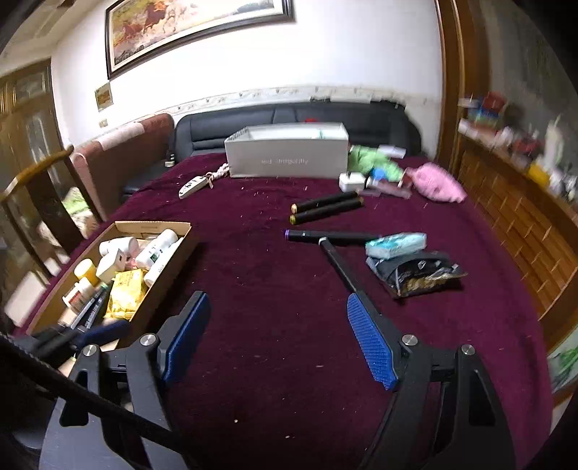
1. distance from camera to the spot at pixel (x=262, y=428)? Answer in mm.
139 mm
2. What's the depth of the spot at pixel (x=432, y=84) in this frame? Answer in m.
1.109 m
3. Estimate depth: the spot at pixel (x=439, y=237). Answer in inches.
12.3 in
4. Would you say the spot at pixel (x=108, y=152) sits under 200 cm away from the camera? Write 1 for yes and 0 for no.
1
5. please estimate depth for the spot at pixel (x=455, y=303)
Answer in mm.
210 mm
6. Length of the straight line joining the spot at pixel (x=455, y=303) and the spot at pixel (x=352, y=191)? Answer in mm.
285 mm
